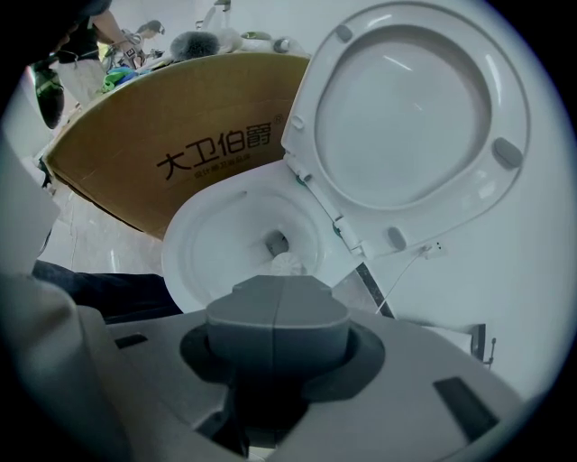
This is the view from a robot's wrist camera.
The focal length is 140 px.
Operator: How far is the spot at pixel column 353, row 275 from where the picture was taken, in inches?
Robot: 27.4
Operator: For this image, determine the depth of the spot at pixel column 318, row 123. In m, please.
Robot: 0.214
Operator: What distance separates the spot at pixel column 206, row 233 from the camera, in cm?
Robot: 35.3
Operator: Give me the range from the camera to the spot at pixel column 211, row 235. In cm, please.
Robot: 36.9
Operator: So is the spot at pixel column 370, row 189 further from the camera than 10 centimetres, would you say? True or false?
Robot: true
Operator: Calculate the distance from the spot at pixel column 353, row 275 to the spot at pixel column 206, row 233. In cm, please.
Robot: 73.3
